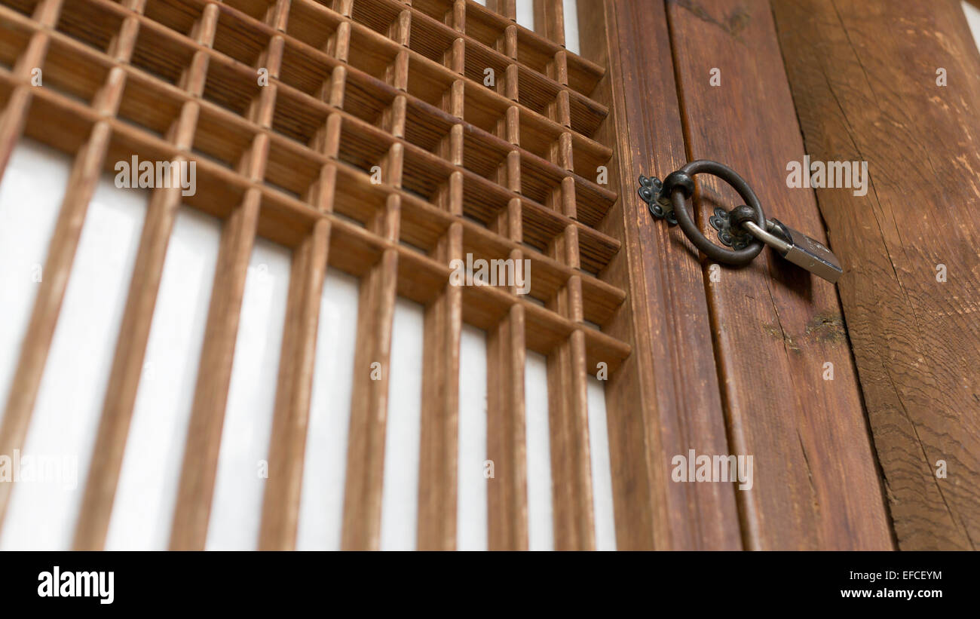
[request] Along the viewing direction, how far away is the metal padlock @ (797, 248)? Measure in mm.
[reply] about 868 mm
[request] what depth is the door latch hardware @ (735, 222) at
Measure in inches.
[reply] about 34.1 in
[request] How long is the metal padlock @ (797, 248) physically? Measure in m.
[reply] about 0.064 m
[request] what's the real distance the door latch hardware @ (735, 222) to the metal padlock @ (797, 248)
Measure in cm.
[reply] about 4.0 cm
